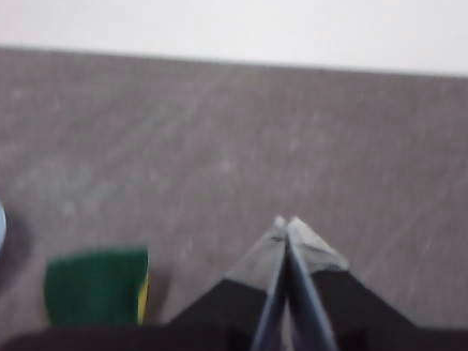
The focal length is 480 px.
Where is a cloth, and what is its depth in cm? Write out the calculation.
Location: (99, 287)
Opposite edges: (44, 286), (148, 286)
Span in pixels = 148 - 44 = 104 px
True span ~ 6.7 cm
Distance from the camera = focal length * true span / span in pixels = 480 * 6.7 / 104 = 30.9 cm
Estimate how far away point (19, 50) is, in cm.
86.9
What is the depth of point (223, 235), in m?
0.420
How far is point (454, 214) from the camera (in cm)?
45.1
